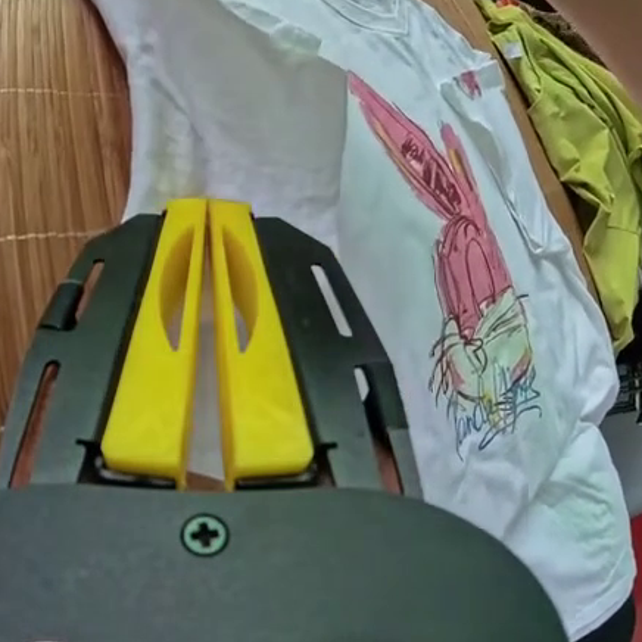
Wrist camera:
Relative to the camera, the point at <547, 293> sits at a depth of 49.1 cm.
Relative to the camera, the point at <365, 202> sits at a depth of 29.3 cm.
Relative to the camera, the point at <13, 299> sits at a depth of 13.8 cm.
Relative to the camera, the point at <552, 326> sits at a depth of 48.5 cm.
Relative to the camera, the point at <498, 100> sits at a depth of 53.3 cm.
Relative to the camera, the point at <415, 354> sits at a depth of 29.8 cm.
